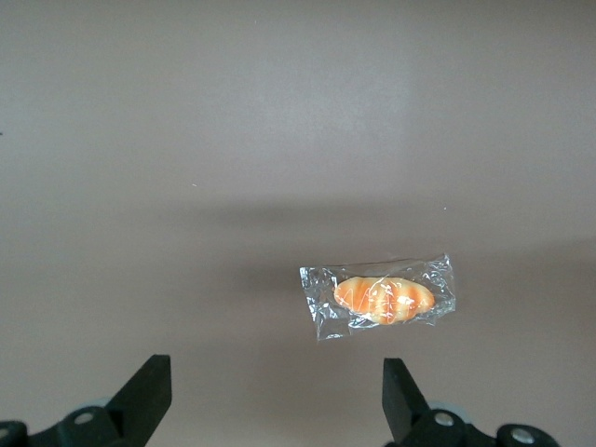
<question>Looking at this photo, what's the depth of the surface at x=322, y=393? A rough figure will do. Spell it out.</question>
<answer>fifty-four centimetres</answer>
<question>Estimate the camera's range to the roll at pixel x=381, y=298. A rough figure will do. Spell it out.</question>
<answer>forty-seven centimetres</answer>
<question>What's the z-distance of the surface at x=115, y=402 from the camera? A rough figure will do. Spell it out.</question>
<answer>eleven centimetres</answer>
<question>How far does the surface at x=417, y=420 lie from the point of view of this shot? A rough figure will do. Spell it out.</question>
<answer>eleven centimetres</answer>
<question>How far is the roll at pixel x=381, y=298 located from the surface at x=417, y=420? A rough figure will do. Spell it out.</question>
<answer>thirty-seven centimetres</answer>
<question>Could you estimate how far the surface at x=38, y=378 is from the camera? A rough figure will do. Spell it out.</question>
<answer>fifty-four centimetres</answer>
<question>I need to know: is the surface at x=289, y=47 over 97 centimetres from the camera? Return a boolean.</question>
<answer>false</answer>
